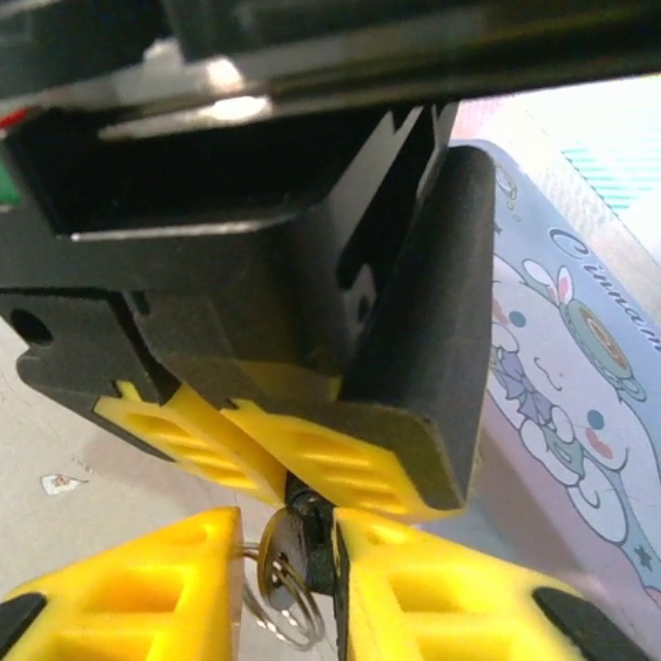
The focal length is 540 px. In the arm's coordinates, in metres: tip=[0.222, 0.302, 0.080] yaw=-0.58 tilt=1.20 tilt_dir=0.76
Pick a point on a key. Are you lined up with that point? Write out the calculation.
Key: pixel (285, 565)
Spot straight below the gripper: (288, 536)
Offset right in the picture ≈ 0.002 m
Offset up in the picture ≈ -0.003 m
Picture right, in the arm's axes = (cos(yaw), sin(yaw)) = (cos(-0.58), sin(-0.58)) = (0.836, -0.548)
Picture up, in the arm's axes = (-sin(yaw), cos(yaw)) = (0.548, 0.836)
Move = offset right × picture right + offset up × picture up = 0.002 × (0.836, -0.548) + (-0.003) × (0.548, 0.836) = (0.000, -0.004) m
Target = tip + move = (0.222, 0.302) + (0.000, -0.004) = (0.222, 0.298) m
Length of the move = √(0.000² + (-0.004)²) = 0.004 m
Lined up (within 0.02 m)? 0.004 < 0.02, so yes
